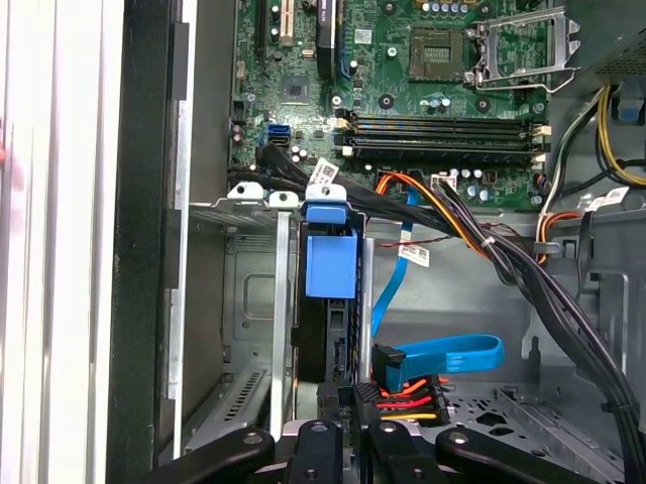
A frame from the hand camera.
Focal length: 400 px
the spot at (x=17, y=109) distance from lens (cm)	34
the spot at (x=436, y=384) range from camera (cm)	18
the spot at (x=265, y=115) distance from viewpoint (cm)	31
the spot at (x=189, y=102) depth (cm)	16
